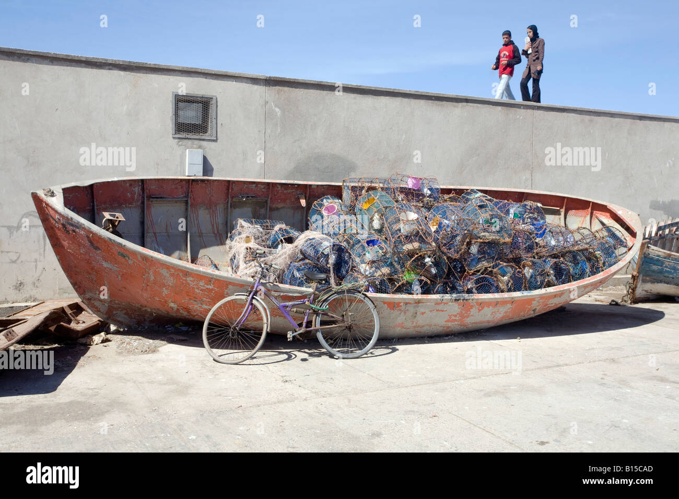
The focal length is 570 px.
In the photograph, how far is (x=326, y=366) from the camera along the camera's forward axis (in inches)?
238

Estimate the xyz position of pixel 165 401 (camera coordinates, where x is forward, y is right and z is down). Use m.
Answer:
(4.84, -1.47, 1.28)

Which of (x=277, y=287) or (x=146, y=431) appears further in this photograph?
(x=277, y=287)

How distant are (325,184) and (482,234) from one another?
278cm

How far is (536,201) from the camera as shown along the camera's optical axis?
34.8 feet

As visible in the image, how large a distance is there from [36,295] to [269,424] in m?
5.49

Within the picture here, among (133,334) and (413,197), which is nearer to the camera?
(133,334)

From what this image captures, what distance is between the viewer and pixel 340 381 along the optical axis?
556 cm

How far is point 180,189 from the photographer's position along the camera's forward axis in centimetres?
816

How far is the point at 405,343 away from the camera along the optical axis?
7027 mm

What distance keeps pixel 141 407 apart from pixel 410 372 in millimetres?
2651

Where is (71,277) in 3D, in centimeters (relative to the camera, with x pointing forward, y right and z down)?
(637, -297, 32)

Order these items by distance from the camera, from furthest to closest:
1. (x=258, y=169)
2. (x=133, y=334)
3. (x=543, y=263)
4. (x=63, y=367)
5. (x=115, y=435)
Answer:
1. (x=258, y=169)
2. (x=543, y=263)
3. (x=133, y=334)
4. (x=63, y=367)
5. (x=115, y=435)

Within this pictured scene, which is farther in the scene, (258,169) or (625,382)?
(258,169)

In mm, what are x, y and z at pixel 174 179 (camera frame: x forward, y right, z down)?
(8055, -2317, -977)

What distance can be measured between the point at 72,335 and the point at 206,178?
2.96 metres

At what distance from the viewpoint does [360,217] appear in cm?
826

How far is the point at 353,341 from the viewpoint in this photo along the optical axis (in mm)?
6770

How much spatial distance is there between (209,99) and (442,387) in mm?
6068

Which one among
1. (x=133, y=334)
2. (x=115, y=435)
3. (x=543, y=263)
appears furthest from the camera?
(x=543, y=263)

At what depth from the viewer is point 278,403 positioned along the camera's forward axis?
4898mm

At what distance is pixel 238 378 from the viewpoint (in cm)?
550

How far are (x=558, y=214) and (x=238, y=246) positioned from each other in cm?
614
